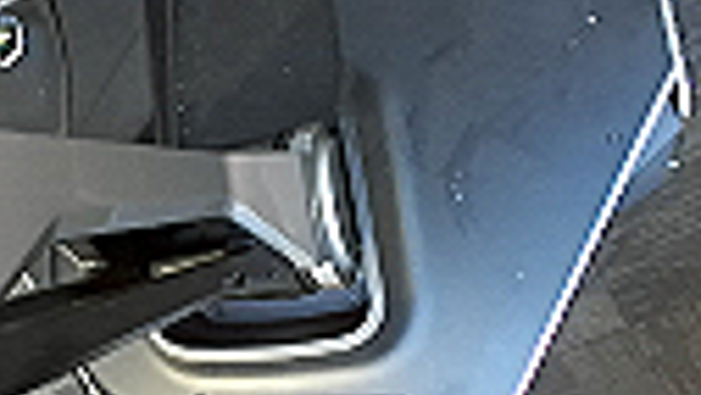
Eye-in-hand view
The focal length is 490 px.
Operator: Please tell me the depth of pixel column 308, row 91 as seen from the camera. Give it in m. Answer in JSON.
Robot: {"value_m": 0.449}
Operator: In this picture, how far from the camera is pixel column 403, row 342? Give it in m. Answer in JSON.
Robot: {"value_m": 0.388}
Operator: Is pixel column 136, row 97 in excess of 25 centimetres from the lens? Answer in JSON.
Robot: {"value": true}
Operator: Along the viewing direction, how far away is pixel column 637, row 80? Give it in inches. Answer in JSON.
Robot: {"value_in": 14.0}
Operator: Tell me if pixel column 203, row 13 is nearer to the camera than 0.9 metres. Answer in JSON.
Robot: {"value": true}
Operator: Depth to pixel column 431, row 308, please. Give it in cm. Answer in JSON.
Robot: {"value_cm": 38.5}
